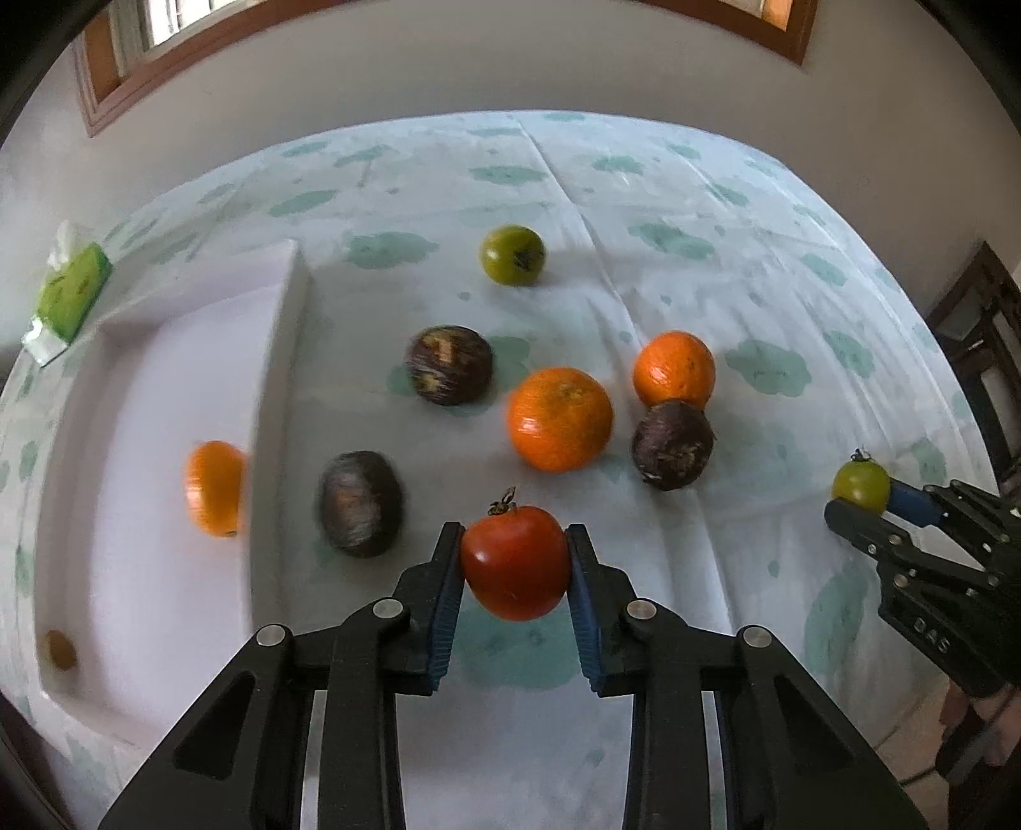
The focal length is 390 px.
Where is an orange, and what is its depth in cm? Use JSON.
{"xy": [558, 413], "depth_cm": 14.3}
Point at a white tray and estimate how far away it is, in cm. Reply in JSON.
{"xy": [189, 364], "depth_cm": 18.5}
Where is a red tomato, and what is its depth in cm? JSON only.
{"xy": [515, 560], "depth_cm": 9.9}
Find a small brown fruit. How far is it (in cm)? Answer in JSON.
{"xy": [671, 445], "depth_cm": 14.7}
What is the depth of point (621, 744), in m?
0.11
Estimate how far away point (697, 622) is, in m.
0.14
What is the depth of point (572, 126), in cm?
38.0
